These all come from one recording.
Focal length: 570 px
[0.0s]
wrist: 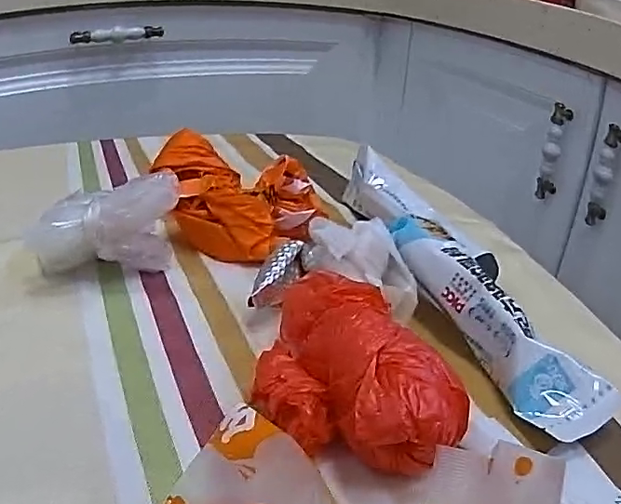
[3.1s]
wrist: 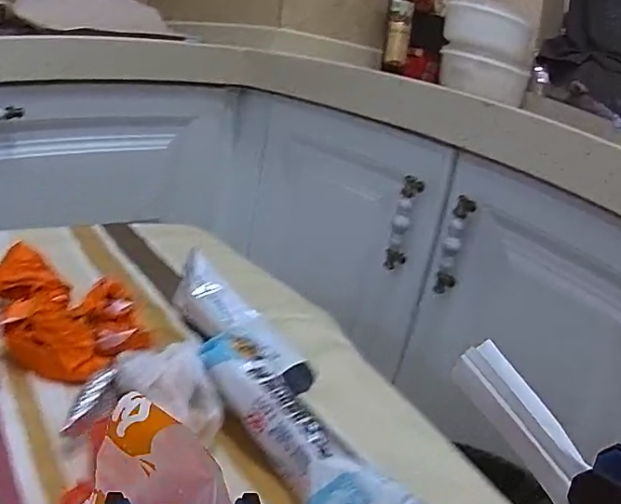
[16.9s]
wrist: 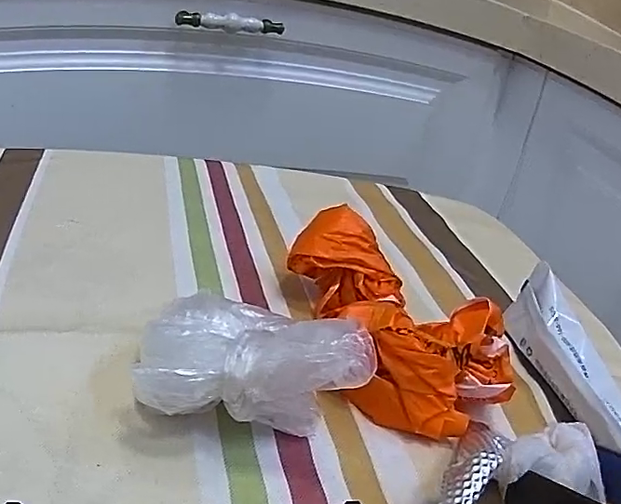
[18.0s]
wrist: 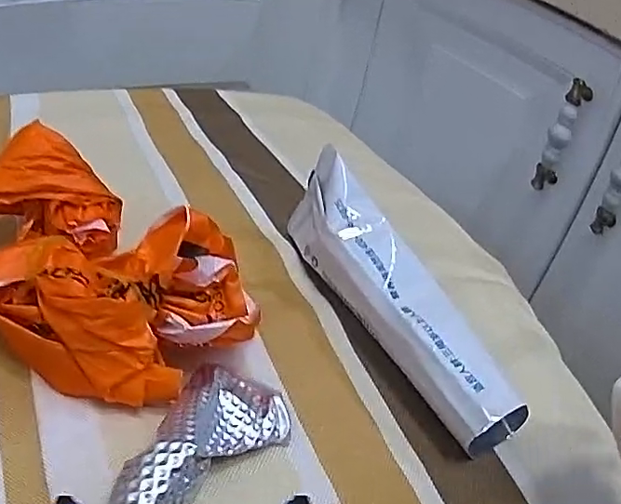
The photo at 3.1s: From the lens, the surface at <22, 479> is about 203 millimeters away.
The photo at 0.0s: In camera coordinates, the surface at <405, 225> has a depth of 264 millimeters.
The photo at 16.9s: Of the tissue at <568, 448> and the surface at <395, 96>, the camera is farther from the surface at <395, 96>.
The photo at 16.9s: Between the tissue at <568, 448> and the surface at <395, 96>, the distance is 599 millimeters.
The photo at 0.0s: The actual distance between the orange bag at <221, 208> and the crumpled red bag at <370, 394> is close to 150 millimeters.
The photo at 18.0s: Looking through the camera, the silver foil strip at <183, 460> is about 124 millimeters away.
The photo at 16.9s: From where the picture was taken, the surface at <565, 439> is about 179 millimeters away.
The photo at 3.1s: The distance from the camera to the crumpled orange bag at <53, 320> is 266 millimeters.
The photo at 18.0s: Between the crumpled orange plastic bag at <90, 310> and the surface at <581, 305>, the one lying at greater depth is the surface at <581, 305>.
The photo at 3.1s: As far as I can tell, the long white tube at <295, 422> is 234 millimeters from the camera.
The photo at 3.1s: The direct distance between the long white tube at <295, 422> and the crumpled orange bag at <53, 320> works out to 133 millimeters.
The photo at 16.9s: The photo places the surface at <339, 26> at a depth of 633 millimeters.
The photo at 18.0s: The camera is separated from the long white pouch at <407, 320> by 185 millimeters.
